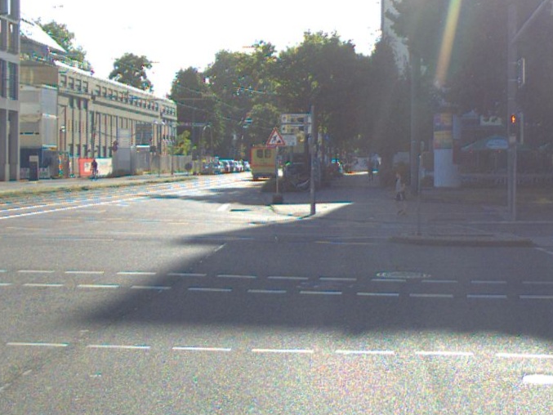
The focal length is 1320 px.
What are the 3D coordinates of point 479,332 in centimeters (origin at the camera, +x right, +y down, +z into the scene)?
(195, 116, 1263)

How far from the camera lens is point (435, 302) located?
605 inches

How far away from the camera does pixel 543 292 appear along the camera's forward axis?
1653 cm

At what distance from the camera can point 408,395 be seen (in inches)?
360

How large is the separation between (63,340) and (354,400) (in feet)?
12.4

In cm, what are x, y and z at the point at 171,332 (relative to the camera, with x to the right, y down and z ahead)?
(-97, 111, 1250)

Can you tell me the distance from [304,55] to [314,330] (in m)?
66.4

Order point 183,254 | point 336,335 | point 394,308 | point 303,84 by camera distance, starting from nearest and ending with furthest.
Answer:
1. point 336,335
2. point 394,308
3. point 183,254
4. point 303,84

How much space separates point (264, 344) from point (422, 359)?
169 cm

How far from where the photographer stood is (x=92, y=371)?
1019cm

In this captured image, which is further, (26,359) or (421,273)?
(421,273)

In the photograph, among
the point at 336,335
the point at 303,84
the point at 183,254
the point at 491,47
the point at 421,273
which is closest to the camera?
the point at 336,335

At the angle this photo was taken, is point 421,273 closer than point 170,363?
No

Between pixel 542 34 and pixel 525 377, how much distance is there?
35231 millimetres

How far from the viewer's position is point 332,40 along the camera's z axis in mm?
76339

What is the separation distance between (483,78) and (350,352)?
34.8m

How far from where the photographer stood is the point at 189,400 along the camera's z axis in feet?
29.4

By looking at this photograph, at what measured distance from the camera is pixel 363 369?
10339 millimetres

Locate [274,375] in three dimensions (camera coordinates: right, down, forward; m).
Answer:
(-0.01, 1.21, 10.05)

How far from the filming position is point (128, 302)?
1493cm

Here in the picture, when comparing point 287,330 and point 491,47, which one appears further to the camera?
point 491,47

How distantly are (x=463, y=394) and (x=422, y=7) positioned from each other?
38816 mm

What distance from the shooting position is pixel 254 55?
7848 centimetres
